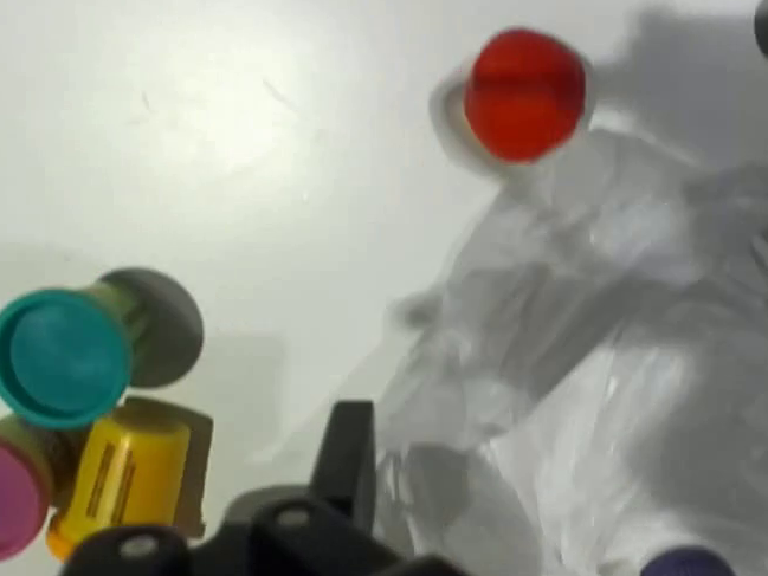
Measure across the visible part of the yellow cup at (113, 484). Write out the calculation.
True size: about 4.1 cm
Endpoints: (79, 470), (176, 512)
Size in the image = sqrt((176 - 79)^2 + (512 - 470)^2) = 106 px
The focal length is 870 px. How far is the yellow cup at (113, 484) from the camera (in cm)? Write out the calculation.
Distance = focal length * true size / size in the image = 870 * 4.1 / 106 = 33.7 cm
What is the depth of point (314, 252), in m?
0.360
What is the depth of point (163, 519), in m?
0.352
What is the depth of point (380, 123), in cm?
34.6
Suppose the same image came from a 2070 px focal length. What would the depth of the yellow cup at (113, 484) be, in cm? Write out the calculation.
Distance = focal length * true size / size in the image = 2070 * 4.1 / 106 = 80.1 cm
